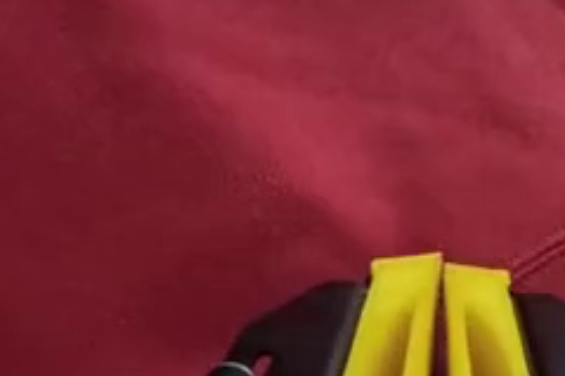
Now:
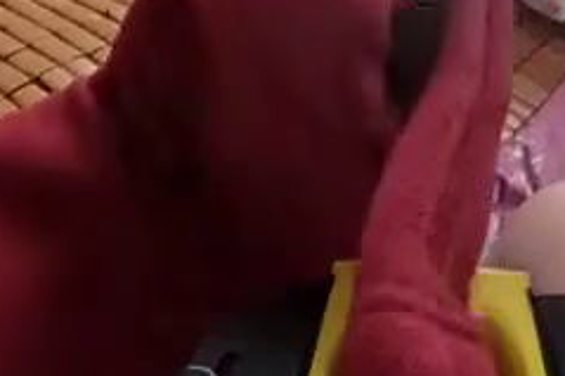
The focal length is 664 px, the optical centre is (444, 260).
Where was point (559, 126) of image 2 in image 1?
out of view
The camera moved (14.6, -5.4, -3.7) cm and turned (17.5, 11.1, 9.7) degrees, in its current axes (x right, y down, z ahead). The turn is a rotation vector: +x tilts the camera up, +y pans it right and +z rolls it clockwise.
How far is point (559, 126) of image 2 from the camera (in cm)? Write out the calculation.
In image 1: out of view, so can't triangulate
Depth by eye ≈ 60.8 cm
